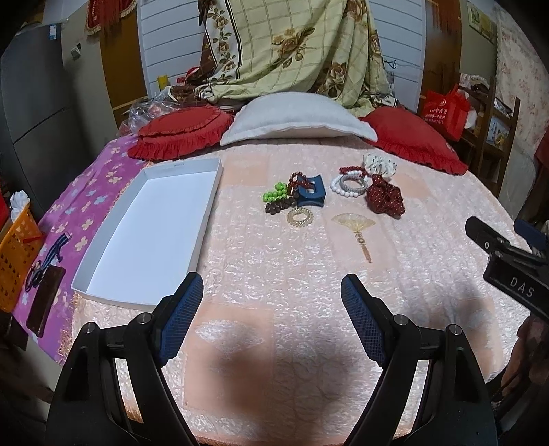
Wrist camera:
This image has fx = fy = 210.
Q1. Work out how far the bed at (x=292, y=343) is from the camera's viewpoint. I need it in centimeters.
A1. about 20.3 centimeters

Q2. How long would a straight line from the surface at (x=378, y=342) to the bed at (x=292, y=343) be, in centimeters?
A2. about 16.4 centimeters

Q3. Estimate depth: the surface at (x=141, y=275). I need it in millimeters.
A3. about 263 millimeters

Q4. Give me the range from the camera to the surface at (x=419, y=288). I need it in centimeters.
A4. about 23.6 centimeters

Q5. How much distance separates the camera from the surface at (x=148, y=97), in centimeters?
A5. about 101.7 centimeters

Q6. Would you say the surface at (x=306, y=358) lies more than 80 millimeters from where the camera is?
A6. yes

